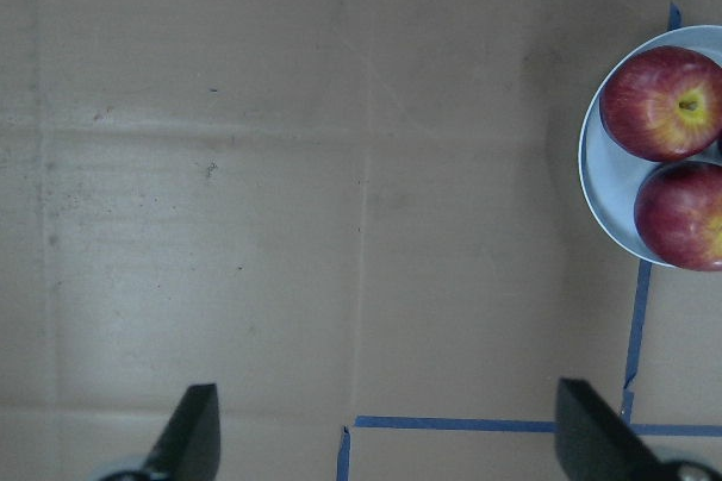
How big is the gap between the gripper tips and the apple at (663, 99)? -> Around 30.5cm.
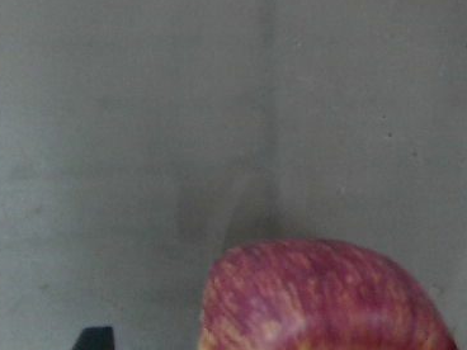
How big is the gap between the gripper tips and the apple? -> Around 4.6cm.
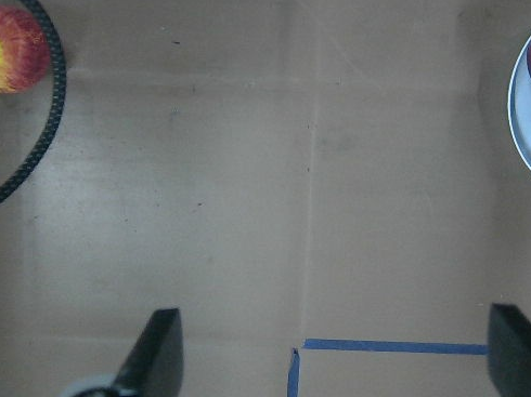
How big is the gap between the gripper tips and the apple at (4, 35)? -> Around 32.5cm.
